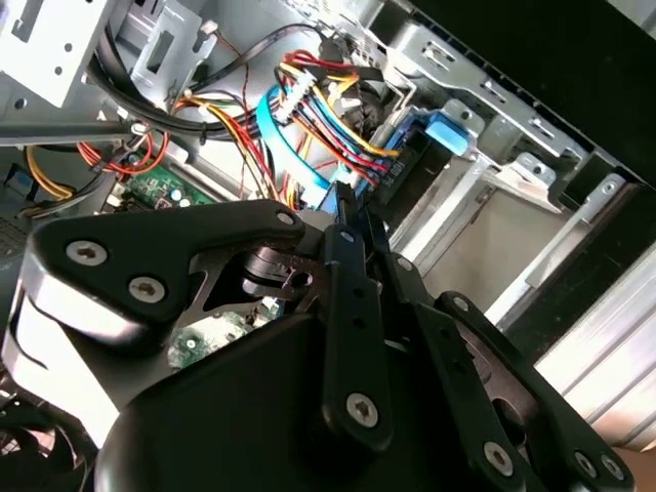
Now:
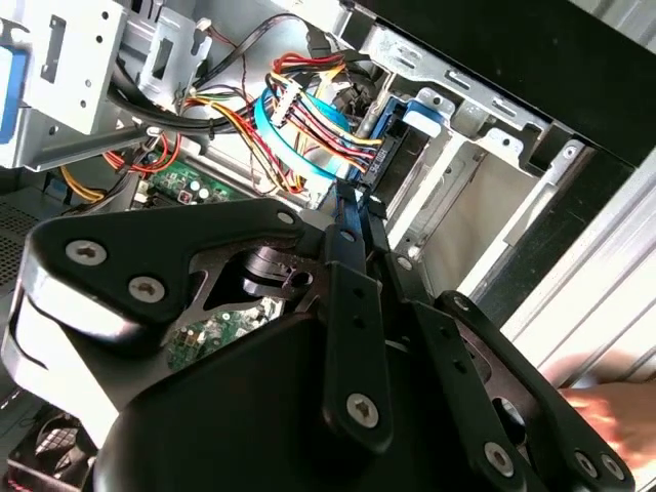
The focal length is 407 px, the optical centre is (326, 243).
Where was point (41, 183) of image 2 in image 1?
[4, 175]
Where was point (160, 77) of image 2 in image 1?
[155, 71]
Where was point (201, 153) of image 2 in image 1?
[188, 161]
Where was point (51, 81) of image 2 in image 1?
[24, 40]
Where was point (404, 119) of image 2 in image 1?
[427, 131]
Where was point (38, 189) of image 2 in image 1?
[1, 181]
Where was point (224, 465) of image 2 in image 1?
on the gripper
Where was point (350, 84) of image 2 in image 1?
[360, 102]
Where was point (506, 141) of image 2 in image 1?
[537, 170]
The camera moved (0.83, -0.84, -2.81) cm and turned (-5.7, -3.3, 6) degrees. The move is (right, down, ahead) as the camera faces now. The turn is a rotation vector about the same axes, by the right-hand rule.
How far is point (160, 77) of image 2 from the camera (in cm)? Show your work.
Same point in image 1: (155, 71)
Lens distortion: small
Corrected for the turn = (155, 71) rotated by (5.7, 3.3, -6) degrees = (155, 44)
Disparity in y = 44 - 77 = -33 px
Pixels from centre = 44 - 243 = -199 px
Depth = (focal length * move down - pixels from centre * move ahead) / disparity = (407 * (-0.84) - (-199) * (-2.81)) / (-33) = (-341.88 - 559.19) / (-33) = -901.07 / (-33) = 27.3 cm
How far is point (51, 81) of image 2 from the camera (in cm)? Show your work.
Same point in image 1: (24, 40)
Lens distortion: small
Corrected for the turn = (24, 40) rotated by (5.7, 3.3, -6) degrees = (23, 29)
Disparity in y = 29 - 81 = -52 px
Pixels from centre = 29 - 243 = -214 px
Depth = (focal length * move down - pixels from centre * move ahead) / disparity = (407 * (-0.84) - (-214) * (-2.81)) / (-52) = (-341.88 - 601.34) / (-52) = -943.22 / (-52) = 18.1 cm
